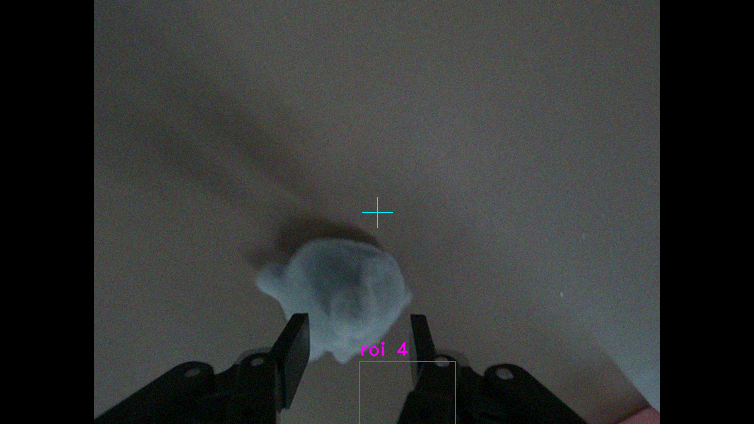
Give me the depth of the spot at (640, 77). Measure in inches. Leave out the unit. 10.0
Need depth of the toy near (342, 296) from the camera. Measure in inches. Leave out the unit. 8.3
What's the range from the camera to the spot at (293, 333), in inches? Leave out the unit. 5.5
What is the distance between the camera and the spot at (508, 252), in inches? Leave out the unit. 11.9
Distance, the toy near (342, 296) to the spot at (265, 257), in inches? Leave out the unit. 3.4
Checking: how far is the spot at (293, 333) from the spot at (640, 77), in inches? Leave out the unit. 11.8
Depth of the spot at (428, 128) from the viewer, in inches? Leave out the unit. 9.6
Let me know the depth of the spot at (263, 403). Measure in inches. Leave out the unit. 3.4
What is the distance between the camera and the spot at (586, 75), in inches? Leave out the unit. 9.7
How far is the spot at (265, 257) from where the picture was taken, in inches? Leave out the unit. 10.4
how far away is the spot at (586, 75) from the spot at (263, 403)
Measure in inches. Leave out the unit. 11.1
